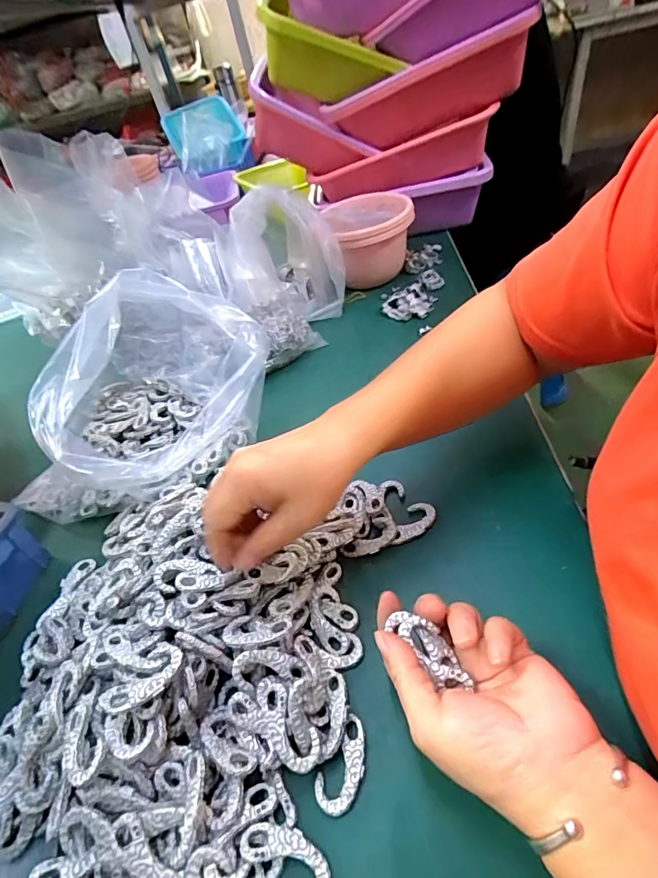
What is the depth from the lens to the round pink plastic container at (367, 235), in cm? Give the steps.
Opposite edges: (367, 193), (367, 289)
Physical size parallel to the image plane ≈ 14.6 cm
Apparent size = 289 − 193 = 96 px
Focal length ≈ 450 px
Depth = focal length × physical size / apparent size = 450 × 14.6 / 96 = 68.4 cm
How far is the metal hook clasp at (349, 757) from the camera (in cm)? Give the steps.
Opposite edges: (362, 727), (319, 807)
Physical size parallel to the image plane ≈ 5.5 cm
Apparent size = √((362 − 319)² + (807 − 727)²) = 91 px
Depth = focal length × physical size / apparent size = 450 × 5.5 / 91 = 27.2 cm
